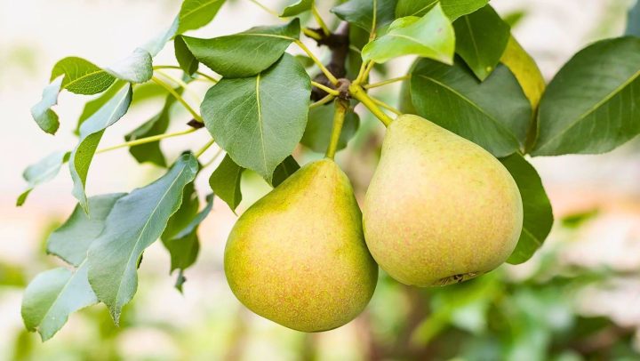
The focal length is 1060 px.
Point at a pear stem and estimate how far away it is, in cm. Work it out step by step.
Pixel: (337, 126)
Opposite edges: (330, 158), (342, 99)
Size in the image = sqrt((342 - 330)^2 + (158 - 99)^2) = 60 px
Physical size: about 3.2 cm
Distance from the camera = focal length * physical size / size in the image = 1060 * 3.2 / 60 = 56.5 cm
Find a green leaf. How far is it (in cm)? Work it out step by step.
Pixel: (134, 234)
Opposite edges: (99, 298), (186, 154)
Size in the image = sqrt((186 - 99)^2 + (298 - 154)^2) = 168 px
Physical size: about 8.3 cm
Distance from the camera = focal length * physical size / size in the image = 1060 * 8.3 / 168 = 52.4 cm
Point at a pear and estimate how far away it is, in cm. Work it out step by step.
Pixel: (439, 205)
Opposite edges: (393, 122), (476, 275)
Size in the image = sqrt((476 - 393)^2 + (275 - 122)^2) = 174 px
Physical size: about 8.1 cm
Distance from the camera = focal length * physical size / size in the image = 1060 * 8.1 / 174 = 49.3 cm
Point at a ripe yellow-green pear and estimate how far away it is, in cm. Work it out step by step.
Pixel: (302, 252)
Opposite edges: (293, 328), (316, 161)
Size in the image = sqrt((316 - 293)^2 + (328 - 161)^2) = 169 px
Physical size: about 8.3 cm
Distance from the camera = focal length * physical size / size in the image = 1060 * 8.3 / 169 = 52.1 cm
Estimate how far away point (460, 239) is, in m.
0.48
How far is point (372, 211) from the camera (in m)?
0.51
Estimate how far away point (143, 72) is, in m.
0.49
